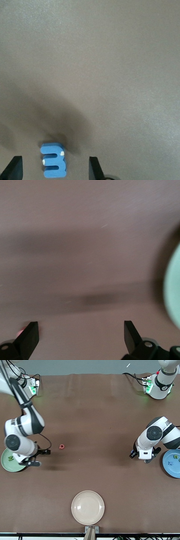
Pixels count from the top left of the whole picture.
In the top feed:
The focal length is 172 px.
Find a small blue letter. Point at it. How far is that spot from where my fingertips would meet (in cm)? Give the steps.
Where the fingertips would meet: at (55, 170), depth ≈ 16.4 cm
Small blue letter: at (53, 161), depth ≈ 17.4 cm
Forward = object depth - fingertip depth = 17.4 - 16.4 = 1.0 cm
Right of the fingertips ≈ -0.3 cm
Down from the fingertips ≈ -0.6 cm
Straight-line distance = √(forward² + right² + down²) = √(1.0² + (-0.3)² + (-0.6)²) = 1.2 cm
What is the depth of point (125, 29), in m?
0.153
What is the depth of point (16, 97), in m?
0.173
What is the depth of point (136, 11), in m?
0.150
